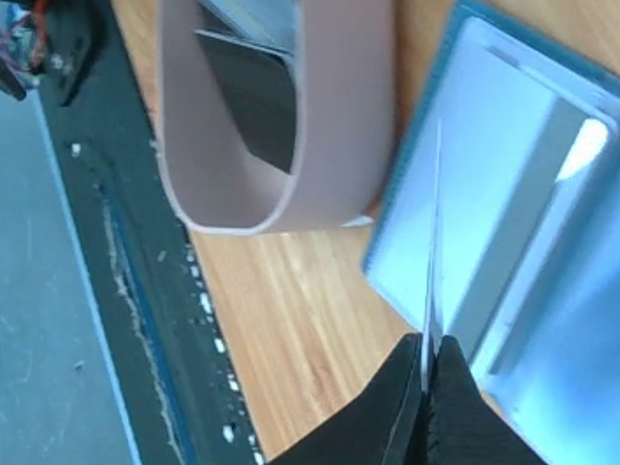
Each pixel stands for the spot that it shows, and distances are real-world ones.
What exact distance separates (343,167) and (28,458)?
0.475m

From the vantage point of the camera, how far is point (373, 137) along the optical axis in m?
0.250

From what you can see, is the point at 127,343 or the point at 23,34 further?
the point at 23,34

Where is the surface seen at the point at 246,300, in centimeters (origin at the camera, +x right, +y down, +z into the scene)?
(-2.7, 3.1, 35.3)

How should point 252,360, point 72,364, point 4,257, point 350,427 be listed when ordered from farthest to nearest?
point 4,257 > point 72,364 > point 252,360 > point 350,427

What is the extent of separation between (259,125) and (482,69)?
0.363 ft

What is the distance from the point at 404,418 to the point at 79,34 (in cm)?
43.6

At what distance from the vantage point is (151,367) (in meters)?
0.433

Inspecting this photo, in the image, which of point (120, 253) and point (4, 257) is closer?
point (120, 253)

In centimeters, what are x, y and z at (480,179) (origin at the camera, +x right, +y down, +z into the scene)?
(5.0, -1.5, 21.6)

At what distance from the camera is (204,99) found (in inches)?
12.58

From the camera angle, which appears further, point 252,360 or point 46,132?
point 46,132

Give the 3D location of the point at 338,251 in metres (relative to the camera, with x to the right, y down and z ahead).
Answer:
(0.012, 0.008, 0.297)

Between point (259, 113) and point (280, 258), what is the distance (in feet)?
0.220

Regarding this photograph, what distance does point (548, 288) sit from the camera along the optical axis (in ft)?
0.653

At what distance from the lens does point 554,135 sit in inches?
7.64

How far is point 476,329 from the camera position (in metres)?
0.220

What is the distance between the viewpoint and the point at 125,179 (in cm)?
45.8

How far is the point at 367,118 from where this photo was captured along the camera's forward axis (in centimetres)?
24.7

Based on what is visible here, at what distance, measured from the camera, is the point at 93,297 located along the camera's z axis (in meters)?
0.499

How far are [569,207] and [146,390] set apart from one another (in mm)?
308

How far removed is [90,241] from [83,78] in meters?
0.099

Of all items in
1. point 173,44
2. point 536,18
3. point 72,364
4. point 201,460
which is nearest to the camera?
point 536,18
